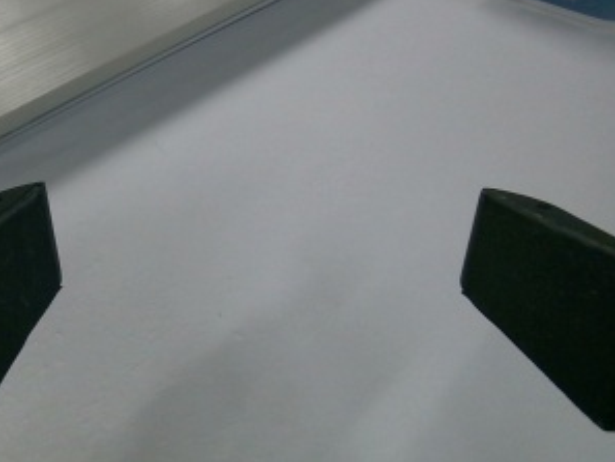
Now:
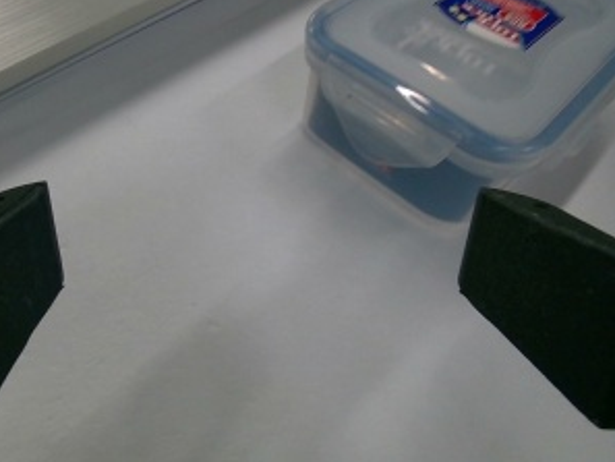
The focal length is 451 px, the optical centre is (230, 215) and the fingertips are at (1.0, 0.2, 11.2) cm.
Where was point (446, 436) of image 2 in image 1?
[462, 440]
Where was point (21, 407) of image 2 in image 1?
[60, 410]
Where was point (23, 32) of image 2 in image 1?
[57, 61]
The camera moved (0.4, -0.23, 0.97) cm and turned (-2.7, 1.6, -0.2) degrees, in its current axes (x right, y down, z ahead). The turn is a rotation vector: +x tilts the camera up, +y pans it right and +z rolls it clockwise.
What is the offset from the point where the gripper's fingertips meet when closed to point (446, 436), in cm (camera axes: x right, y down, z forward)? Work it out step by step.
In image 1: (462, 440)
Lens distortion: small
With the camera's turn undone = (462, 440) rotated by (2.7, -1.6, 0.2) degrees = (441, 412)
Shift in y = 412 - 436 = -24 px
Pixels from centre = 412 - 215 = 197 px
Depth = (focal length × move down - pixels from centre × move ahead) / shift = (451 × (-0.23) - 197 × 0.97) / (-24) = (-103.73 - 191.09) / (-24) = -294.82 / (-24) = 12.3 cm
Right of the camera = (x - centre x) × depth / focal length = (446 - 230) × 12.3 / 451 = 5.9 cm
Down from the camera = (y - centre y) × depth / focal length = (436 - 215) × 12.3 / 451 = 6.0 cm
Offset = (right, down, depth) - fingertips = (5.9, 6.0, 12.3) - (1.0, 0.2, 11.2) = (4.9, 5.8, 1.1) cm
Would the fingertips close on that exact spot? no
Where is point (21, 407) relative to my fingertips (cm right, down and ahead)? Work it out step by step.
In image 1: (60, 410)
Lens distortion: small
With the camera's turn undone = (60, 410) rotated by (2.7, -1.6, 0.2) degrees = (48, 387)
Shift in x = 48 - 21 = 27 px
Pixels from centre = 48 - 230 = -182 px
Depth = (focal length × move right - pixels from centre × move ahead) / shift = (451 × 0.4 - (-182) × 0.97) / 27 = (180.4 - (-176.54)) / 27 = 356.94 / 27 = 13.2 cm
Right of the camera = (x - centre x) × depth / focal length = (21 - 230) × 13.2 / 451 = -6.1 cm
Down from the camera = (y - centre y) × depth / focal length = (407 - 215) × 13.2 / 451 = 5.6 cm
Offset = (right, down, depth) - fingertips = (-6.1, 5.6, 13.2) - (1.0, 0.2, 11.2) = (-7.1, 5.4, 2.0) cm
Would the fingertips close on that exact spot? no
